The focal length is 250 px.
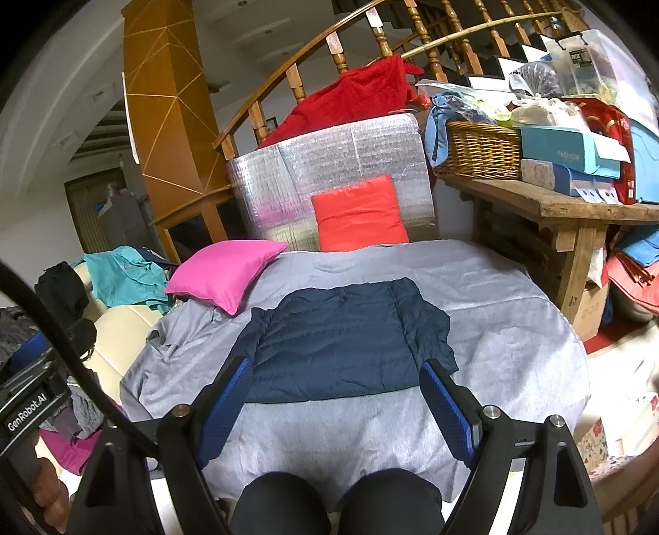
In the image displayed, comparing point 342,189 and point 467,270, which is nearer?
point 467,270

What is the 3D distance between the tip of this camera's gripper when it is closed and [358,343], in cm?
35.8

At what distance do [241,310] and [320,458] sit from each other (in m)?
0.646

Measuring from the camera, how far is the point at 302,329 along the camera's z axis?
54.7 cm

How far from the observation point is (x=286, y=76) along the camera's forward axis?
0.979 m

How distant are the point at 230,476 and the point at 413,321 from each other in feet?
1.573

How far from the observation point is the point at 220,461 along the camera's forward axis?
1.213ft

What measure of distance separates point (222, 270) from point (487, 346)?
2.689ft

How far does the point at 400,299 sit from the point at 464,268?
293 mm

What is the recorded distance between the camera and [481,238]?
3.897 feet

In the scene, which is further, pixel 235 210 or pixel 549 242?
pixel 235 210

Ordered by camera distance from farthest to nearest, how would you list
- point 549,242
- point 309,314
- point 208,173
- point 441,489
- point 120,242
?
point 120,242
point 208,173
point 549,242
point 309,314
point 441,489

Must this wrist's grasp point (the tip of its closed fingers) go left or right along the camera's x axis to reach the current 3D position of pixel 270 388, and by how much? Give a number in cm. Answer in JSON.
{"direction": "left", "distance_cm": 11.9}

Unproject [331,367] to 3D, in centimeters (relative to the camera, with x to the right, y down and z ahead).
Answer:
(-0.3, 14.0, 44.1)

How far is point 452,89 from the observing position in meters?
0.580

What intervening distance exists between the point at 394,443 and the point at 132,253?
1.278m

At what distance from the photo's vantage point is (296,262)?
0.978 m

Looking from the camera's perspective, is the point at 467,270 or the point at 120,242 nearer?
the point at 467,270

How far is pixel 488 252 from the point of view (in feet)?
2.508

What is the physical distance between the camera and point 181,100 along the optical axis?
32.60 inches

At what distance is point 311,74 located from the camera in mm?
2894

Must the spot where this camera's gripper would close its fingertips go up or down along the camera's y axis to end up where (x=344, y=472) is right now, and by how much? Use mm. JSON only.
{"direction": "down", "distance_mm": 255}

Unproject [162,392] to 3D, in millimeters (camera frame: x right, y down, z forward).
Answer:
(-484, 291, 551)

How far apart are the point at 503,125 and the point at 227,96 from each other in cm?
425.7

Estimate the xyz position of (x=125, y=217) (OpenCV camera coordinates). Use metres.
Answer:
(-3.569, -1.231, 3.111)

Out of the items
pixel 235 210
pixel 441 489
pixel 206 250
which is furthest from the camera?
pixel 235 210

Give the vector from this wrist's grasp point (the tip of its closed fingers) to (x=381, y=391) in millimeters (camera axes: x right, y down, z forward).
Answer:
(81, 138, 277)
